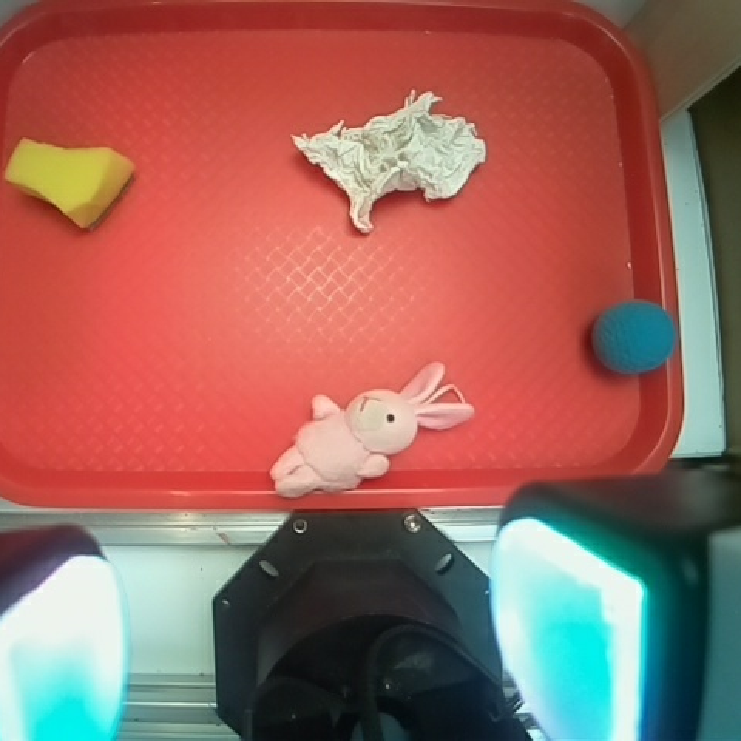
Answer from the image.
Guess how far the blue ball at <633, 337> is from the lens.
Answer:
Depth: 26.4 cm.
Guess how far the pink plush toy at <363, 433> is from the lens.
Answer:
Depth: 25.3 cm.
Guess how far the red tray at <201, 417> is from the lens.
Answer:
Depth: 28.1 cm.
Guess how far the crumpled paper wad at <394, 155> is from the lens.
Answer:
Depth: 27.4 cm.
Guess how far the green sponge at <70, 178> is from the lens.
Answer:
Depth: 26.3 cm.
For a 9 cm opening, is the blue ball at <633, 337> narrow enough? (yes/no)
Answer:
Yes
